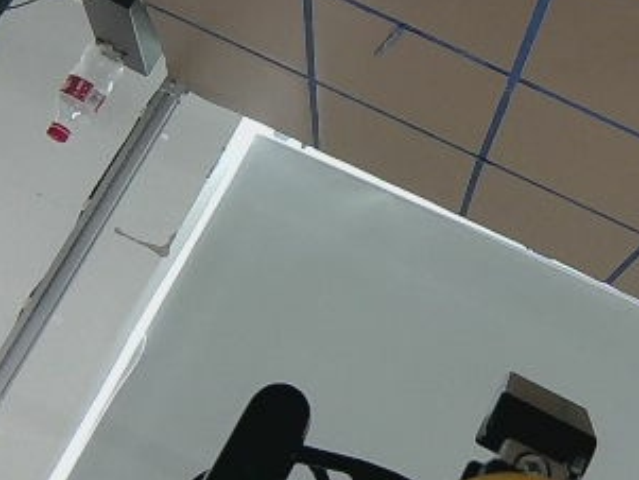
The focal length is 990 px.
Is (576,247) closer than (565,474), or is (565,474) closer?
(565,474)

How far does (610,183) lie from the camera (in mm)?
1128

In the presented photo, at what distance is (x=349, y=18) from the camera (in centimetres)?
106.7

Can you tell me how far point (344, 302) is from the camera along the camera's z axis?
2411 millimetres

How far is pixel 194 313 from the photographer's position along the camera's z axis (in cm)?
244.4

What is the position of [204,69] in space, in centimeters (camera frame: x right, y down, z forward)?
(-15.7, -23.8, 141.2)

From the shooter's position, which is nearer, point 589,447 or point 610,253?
point 589,447

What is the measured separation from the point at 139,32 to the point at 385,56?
0.459 m

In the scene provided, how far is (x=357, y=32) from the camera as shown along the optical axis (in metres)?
1.090

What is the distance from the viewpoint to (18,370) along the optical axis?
1375 millimetres

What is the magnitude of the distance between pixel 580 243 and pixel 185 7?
1.985 ft

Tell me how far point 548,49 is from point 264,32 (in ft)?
1.318

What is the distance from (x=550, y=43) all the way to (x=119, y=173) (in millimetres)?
716

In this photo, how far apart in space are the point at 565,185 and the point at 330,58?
326 millimetres

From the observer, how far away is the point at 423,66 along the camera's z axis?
108.7 centimetres

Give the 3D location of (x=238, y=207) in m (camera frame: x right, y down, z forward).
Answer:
(-0.196, -0.081, 2.494)

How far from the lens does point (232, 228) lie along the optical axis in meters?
2.483

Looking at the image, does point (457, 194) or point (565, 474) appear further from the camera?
point (457, 194)

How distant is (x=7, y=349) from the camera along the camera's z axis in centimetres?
136.7

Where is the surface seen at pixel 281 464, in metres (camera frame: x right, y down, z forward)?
(-0.013, 0.078, 0.347)

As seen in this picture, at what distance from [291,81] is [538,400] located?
1063 mm
